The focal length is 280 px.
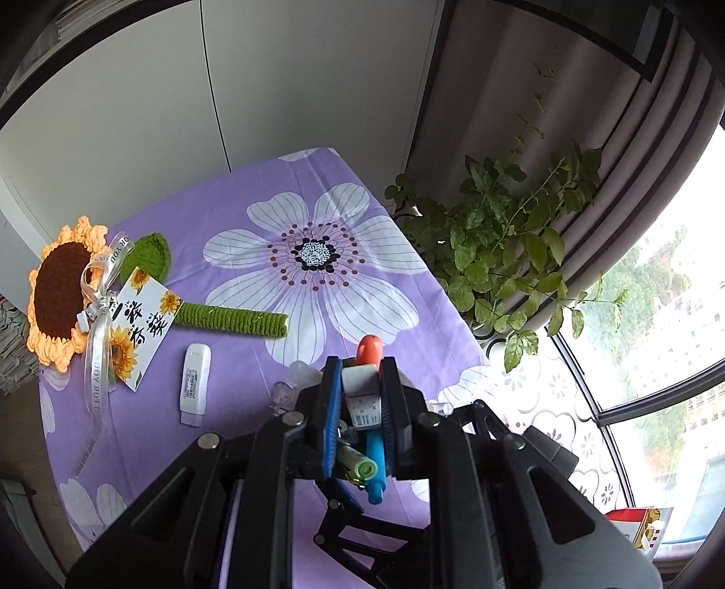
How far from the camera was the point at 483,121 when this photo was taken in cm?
55.6

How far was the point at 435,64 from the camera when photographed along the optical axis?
0.544 m

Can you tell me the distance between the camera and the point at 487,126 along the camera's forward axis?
554 mm

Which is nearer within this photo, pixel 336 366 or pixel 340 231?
pixel 336 366

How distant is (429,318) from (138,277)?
0.320 meters

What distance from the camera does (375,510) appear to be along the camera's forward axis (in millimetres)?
188

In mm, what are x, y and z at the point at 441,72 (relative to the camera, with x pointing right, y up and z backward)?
(215, 621, -563)

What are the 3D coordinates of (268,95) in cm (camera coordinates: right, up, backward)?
(-20.1, 42.0, -44.7)

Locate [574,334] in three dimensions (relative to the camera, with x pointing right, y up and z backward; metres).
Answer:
(0.487, -0.087, -0.504)

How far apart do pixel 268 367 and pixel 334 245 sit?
155 millimetres

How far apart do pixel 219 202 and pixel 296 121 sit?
1.128 feet

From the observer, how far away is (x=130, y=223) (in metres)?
0.305

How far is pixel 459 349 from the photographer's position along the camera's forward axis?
0.883 feet

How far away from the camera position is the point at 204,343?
24.4 centimetres

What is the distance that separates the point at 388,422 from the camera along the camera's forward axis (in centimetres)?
7.9

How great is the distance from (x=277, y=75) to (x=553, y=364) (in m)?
1.219

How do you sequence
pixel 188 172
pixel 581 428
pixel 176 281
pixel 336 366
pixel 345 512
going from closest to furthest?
1. pixel 336 366
2. pixel 345 512
3. pixel 176 281
4. pixel 188 172
5. pixel 581 428

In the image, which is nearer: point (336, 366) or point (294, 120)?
point (336, 366)

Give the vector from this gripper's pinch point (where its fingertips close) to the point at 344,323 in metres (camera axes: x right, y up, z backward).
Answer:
(-0.019, 0.008, -0.141)

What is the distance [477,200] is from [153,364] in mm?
561

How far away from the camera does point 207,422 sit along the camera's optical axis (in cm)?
20.7

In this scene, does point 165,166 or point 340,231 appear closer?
point 340,231

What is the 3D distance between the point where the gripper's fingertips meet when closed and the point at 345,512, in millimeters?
100

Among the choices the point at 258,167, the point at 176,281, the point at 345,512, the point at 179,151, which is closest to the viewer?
the point at 345,512

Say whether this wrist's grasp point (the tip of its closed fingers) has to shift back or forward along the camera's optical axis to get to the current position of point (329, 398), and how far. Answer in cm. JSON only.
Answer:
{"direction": "back", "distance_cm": 4.5}

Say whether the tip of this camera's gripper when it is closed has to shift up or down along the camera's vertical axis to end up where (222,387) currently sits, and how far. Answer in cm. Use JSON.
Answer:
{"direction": "down", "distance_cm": 5.0}

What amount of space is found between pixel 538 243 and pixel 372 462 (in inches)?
21.79
